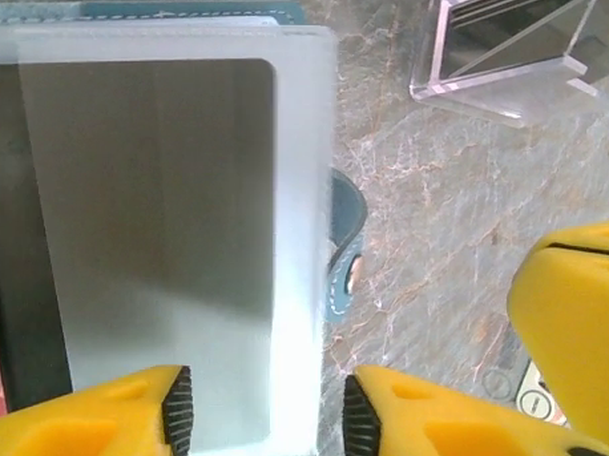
1. Out of the spot at pixel <161, 218> and the spot at pixel <407, 254>, which one is the farther away?
A: the spot at pixel <407, 254>
B: the spot at pixel <161, 218>
A
2. Out of the spot at pixel <424, 13> and the spot at pixel <103, 278>, which one is the farther away?
A: the spot at pixel <103, 278>
B: the spot at pixel <424, 13>
B
3. Out of the spot at pixel <419, 186> and the spot at pixel <600, 415>, which one is the farther away?
A: the spot at pixel <600, 415>
B: the spot at pixel <419, 186>
B
4. From the camera, how far is the spot at pixel <400, 348>?
A: 36.5 cm
B: 24.0 cm
B
5. The spot at pixel <400, 348> to the spot at pixel <600, 415>, how far?
A: 15.2 cm
B: 7.3 cm
A
6. Based on this photo, what's the distance between the spot at pixel <407, 254> and the spot at pixel <161, 218>?
A: 14.0 cm
B: 25.8 cm
A
7. Estimate, in the real 3D scene, the distance from the spot at pixel <103, 278> to the spot at pixel <419, 186>.
A: 1.7 cm
B: 7.0 cm
C: 3.4 cm
D: 14.2 cm
D
